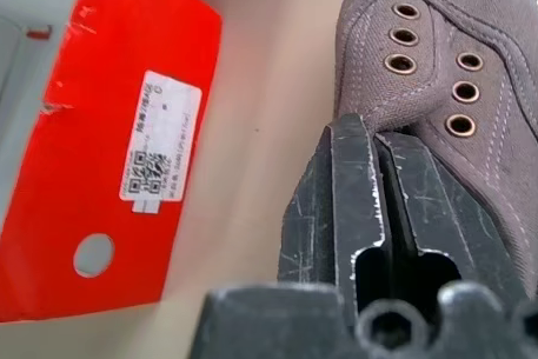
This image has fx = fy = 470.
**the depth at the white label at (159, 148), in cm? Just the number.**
19.0

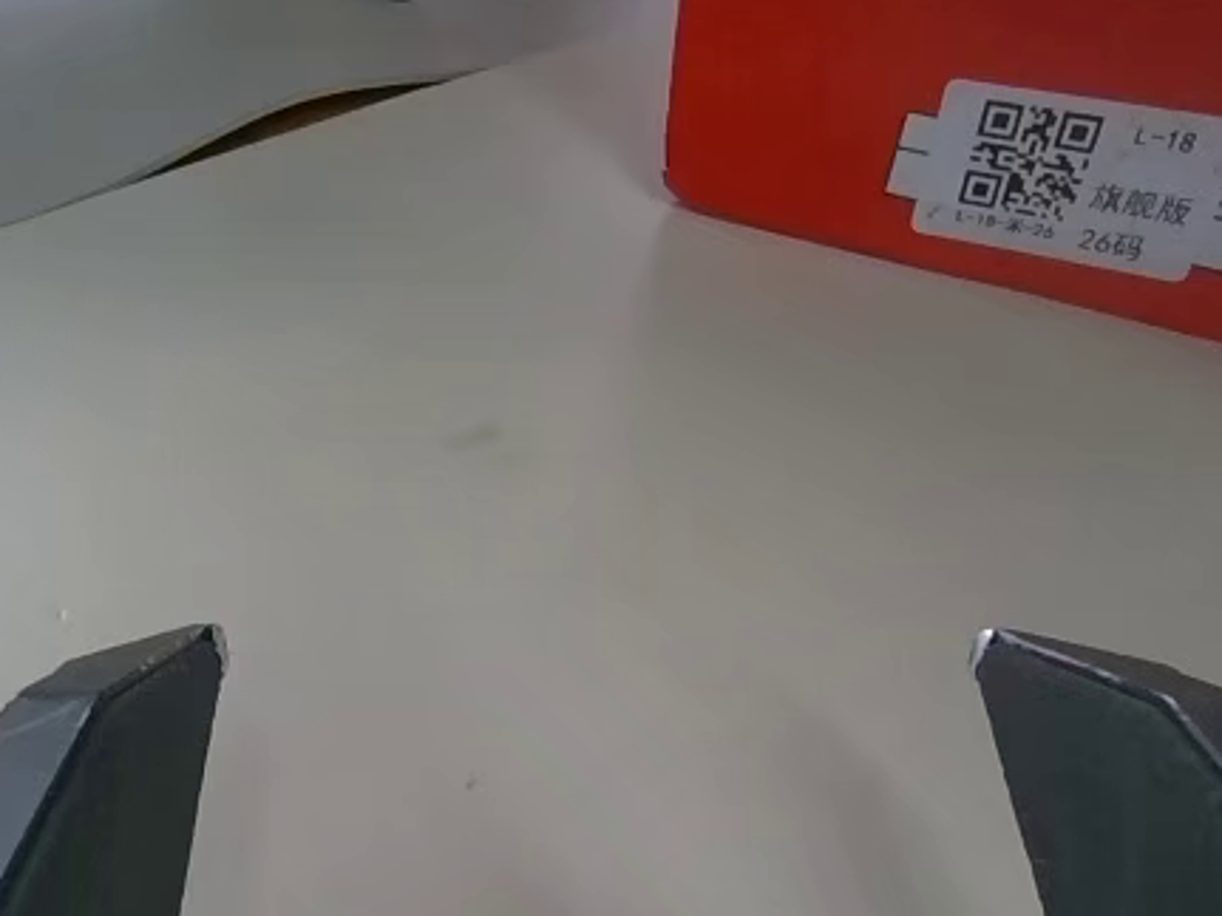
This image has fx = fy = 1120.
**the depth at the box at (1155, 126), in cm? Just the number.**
18.5

